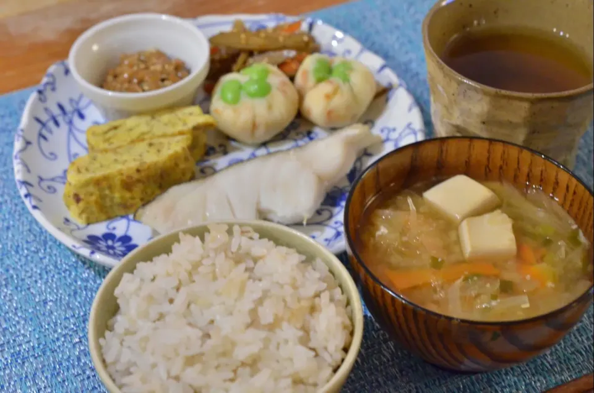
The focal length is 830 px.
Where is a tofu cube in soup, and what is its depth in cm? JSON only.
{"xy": [461, 198], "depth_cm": 36.6}
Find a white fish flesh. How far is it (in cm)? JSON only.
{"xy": [263, 185], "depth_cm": 43.0}
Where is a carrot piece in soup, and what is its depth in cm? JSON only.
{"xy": [438, 274], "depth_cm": 34.7}
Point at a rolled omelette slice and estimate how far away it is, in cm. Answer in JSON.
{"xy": [126, 178], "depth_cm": 42.3}
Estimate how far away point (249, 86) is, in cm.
46.6
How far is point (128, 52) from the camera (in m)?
0.50
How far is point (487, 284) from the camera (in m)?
0.34
